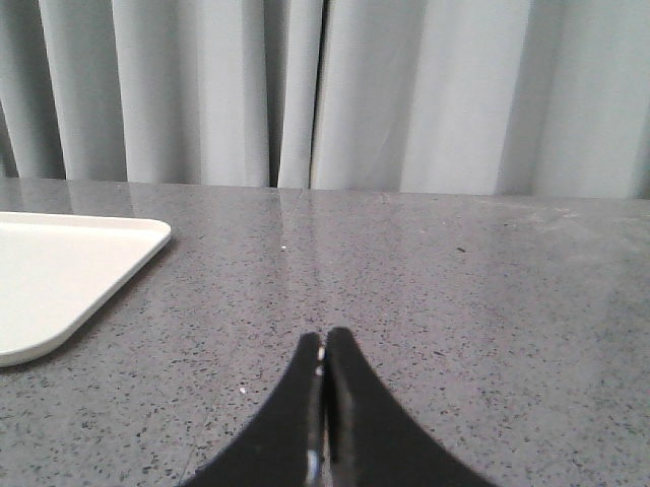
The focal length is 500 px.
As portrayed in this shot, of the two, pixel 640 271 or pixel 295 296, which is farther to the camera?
pixel 640 271

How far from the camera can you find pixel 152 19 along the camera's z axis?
0.606m

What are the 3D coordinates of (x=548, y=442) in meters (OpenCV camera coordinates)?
(0.106, 0.099, 0.236)

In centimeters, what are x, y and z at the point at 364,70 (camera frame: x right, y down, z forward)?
(5.1, -19.5, 60.5)

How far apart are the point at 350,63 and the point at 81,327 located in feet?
1.377

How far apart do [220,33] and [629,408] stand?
0.542 m

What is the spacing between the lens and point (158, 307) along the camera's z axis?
34.7 centimetres

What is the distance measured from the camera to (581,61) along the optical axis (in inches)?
24.20

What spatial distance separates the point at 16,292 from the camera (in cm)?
36.0

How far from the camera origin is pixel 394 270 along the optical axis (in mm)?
415

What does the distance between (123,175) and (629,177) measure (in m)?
0.672

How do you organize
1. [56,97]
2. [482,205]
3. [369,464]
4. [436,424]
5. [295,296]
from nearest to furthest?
[369,464] → [436,424] → [295,296] → [482,205] → [56,97]

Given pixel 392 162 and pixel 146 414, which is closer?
pixel 146 414

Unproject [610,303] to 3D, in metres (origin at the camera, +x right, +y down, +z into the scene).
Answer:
(0.211, 0.053, 0.369)

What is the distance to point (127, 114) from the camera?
634mm

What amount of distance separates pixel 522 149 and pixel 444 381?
0.451 m

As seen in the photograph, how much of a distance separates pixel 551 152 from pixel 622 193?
0.098 meters

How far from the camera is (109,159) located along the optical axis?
697mm

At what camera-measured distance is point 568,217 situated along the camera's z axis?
0.559m

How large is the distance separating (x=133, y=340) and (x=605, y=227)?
0.473m

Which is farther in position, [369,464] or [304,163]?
[304,163]

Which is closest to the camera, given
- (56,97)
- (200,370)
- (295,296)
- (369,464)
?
(369,464)

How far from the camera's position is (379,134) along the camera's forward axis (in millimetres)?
649
